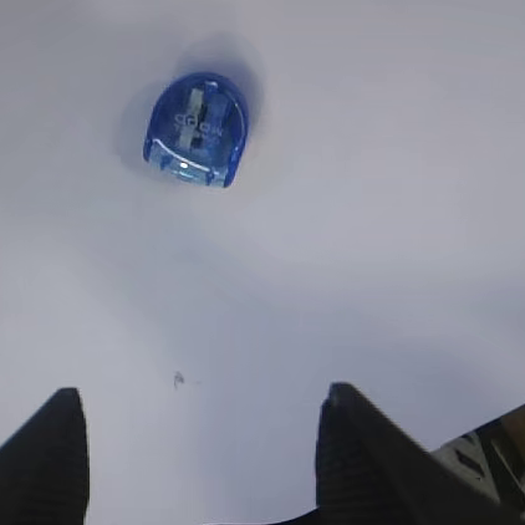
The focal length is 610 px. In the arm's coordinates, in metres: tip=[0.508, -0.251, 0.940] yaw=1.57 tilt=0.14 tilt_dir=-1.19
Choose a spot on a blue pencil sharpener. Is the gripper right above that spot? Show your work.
Blue pencil sharpener: at (198, 128)
Where the gripper would land: (235, 179)
Error right in the picture ≈ -0.014 m
Error up in the picture ≈ 0.024 m
Picture right, in the arm's axes = (cos(yaw), sin(yaw)) = (cos(1.57), sin(1.57)) = (0.001, 1.000)
Picture up, in the arm's axes = (-sin(yaw), cos(yaw)) = (-1.000, 0.001)
Move = error right × picture right + error up × picture up = -0.014 × (0.001, 1.000) + 0.024 × (-1.000, 0.001) = (-0.024, -0.014) m
Target = tip + move = (0.508, -0.251) + (-0.024, -0.014) = (0.484, -0.265) m
Length of the move = √((-0.024)² + (-0.014)²) = 0.028 m
Lined up (within 0.02 m)? 0.028 ≥ 0.02, so no
